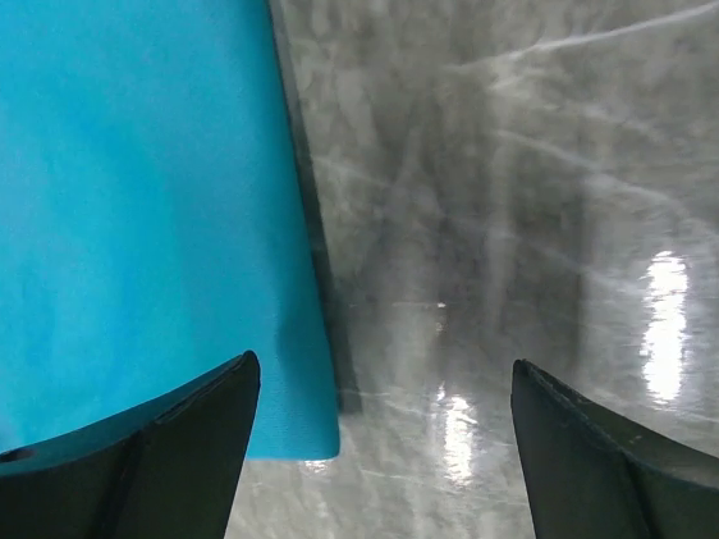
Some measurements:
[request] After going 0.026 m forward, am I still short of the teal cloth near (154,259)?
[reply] Yes.
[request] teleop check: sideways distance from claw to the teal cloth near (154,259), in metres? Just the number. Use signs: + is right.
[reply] -0.088
